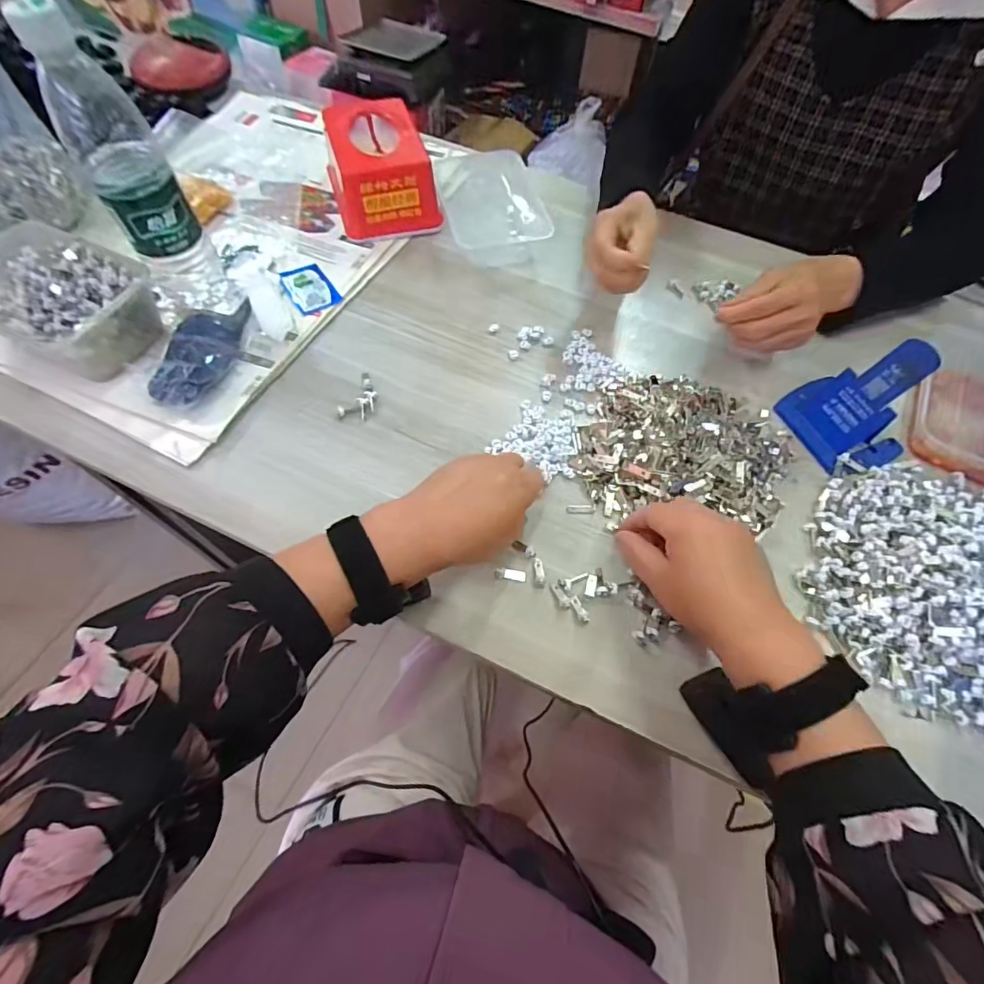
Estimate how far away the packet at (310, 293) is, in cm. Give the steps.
Edges: (293, 269), (324, 311)
True size ≈ 5.6 cm
Apparent size = √((324 − 293)² + (311 − 269)²) = 52 px
Focal length ≈ 500 px
Distance from the camera = focal length × true size / apparent size = 500 × 5.6 / 52 = 53.8 cm
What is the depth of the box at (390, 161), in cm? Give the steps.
Edges: (365, 99), (395, 237)
True size ≈ 16.3 cm
Apparent size = √((395 − 365)² + (237 − 99)²) = 141 px
Distance from the camera = focal length × true size / apparent size = 500 × 16.3 / 141 = 57.8 cm
